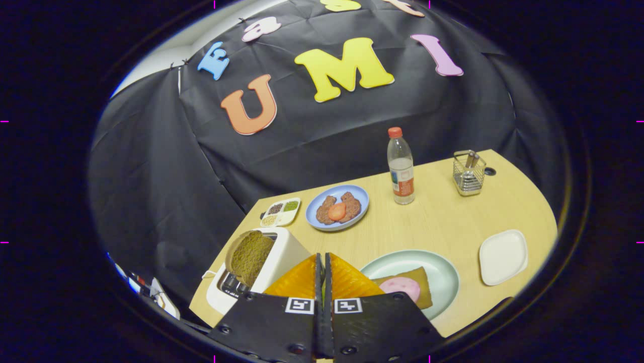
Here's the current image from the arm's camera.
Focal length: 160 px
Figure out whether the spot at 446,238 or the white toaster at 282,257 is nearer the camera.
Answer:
the white toaster at 282,257
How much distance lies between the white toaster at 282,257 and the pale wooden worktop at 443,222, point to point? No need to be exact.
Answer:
about 36 centimeters
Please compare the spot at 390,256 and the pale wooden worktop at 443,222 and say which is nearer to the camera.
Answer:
the spot at 390,256
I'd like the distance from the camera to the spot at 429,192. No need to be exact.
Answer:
about 42 centimeters
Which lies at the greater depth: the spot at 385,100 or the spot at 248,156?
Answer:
the spot at 248,156
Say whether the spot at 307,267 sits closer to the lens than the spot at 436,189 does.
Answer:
yes
